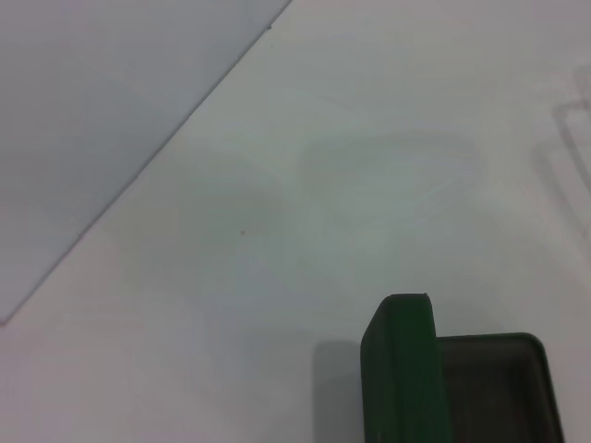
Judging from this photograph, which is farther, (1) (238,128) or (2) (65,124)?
(1) (238,128)

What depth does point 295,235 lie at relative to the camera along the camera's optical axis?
1.020 ft

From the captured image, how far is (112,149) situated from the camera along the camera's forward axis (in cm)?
30.8

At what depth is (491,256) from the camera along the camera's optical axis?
11.55 inches

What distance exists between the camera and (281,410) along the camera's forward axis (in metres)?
0.269

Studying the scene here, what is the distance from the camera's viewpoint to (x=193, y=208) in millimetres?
327

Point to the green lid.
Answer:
(400, 370)

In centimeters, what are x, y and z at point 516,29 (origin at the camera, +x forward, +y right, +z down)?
(36.0, 14.4, -12.3)

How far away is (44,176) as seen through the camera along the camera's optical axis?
0.910ft

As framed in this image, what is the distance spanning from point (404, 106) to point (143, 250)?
0.176 m

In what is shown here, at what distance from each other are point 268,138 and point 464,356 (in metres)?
0.167

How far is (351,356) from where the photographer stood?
0.910 ft

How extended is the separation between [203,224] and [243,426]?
113 millimetres

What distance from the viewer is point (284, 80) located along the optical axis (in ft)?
1.185

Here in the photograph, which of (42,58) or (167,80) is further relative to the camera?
(167,80)

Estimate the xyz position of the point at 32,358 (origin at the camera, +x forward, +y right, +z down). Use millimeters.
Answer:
(296, -133, 70)

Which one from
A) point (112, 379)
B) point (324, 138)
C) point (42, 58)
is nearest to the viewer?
point (42, 58)
